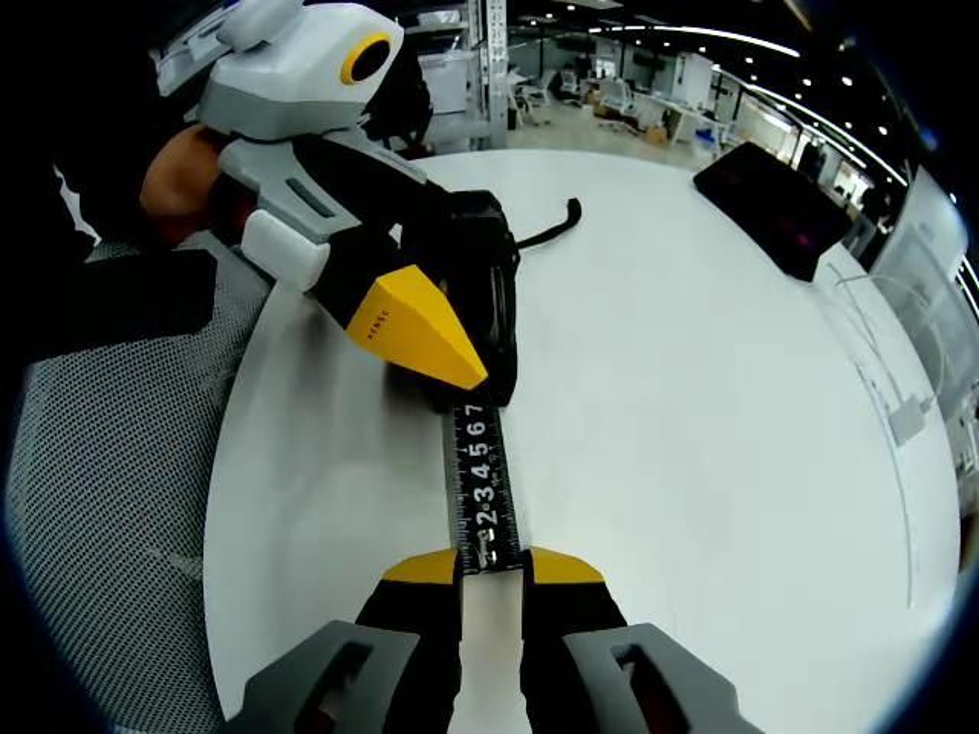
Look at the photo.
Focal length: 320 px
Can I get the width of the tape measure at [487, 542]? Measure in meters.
About 0.024 m.
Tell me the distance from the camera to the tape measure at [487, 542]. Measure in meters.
Roughly 0.107 m from the viewpoint.
